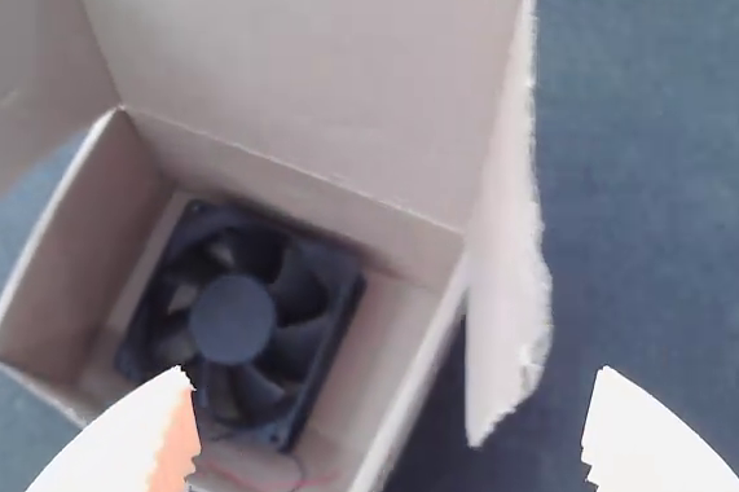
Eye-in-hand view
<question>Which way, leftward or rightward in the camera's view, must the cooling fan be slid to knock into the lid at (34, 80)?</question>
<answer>leftward</answer>
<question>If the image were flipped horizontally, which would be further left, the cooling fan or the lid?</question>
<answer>the cooling fan</answer>
